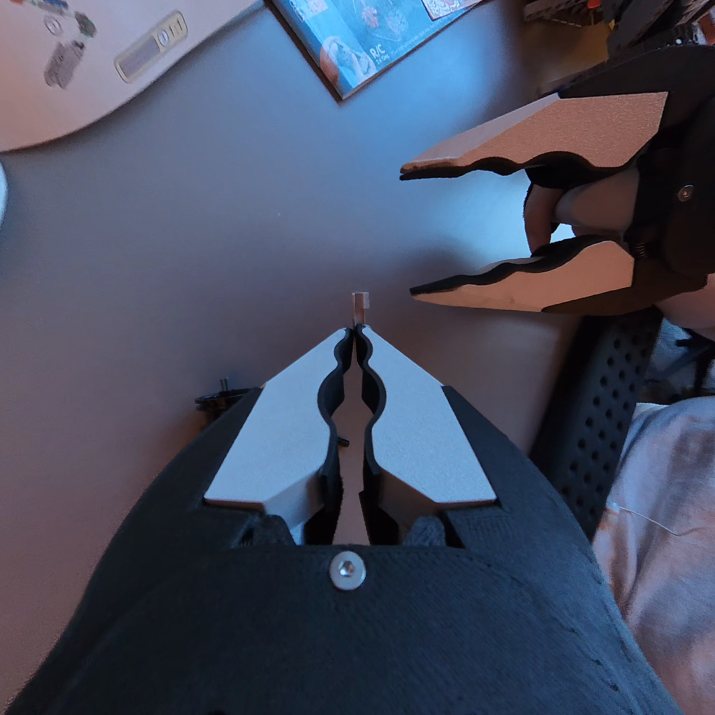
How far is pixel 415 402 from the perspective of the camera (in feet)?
0.296

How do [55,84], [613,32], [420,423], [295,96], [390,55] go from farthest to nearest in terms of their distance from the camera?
1. [613,32]
2. [390,55]
3. [295,96]
4. [55,84]
5. [420,423]

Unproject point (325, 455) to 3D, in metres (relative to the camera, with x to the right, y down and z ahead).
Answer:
(-0.008, 0.024, 0.074)

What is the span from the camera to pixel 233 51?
17.9 centimetres

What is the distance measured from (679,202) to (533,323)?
15.5 cm

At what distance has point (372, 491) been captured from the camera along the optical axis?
0.075m

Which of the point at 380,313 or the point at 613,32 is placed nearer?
the point at 380,313

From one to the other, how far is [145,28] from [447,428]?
223 mm

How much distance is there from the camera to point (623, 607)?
0.266 meters

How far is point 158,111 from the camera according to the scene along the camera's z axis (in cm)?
16.3

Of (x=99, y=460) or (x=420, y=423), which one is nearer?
(x=420, y=423)

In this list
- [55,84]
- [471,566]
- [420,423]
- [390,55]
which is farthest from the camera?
[390,55]

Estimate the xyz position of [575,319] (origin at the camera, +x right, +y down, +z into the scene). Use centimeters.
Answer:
(21.6, -3.8, 30.4)

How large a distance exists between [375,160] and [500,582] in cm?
24.2

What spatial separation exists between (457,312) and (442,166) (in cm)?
13.0

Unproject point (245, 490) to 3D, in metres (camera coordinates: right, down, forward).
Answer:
(-0.024, 0.029, 0.066)

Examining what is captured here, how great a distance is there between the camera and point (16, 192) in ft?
0.457

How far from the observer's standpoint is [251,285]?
7.10 inches

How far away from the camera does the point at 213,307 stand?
17.2 cm

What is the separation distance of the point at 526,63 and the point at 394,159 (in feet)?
0.619

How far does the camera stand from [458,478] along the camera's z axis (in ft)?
0.225

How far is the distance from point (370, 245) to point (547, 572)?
19.9 cm

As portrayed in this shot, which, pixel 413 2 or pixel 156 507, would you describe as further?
pixel 413 2
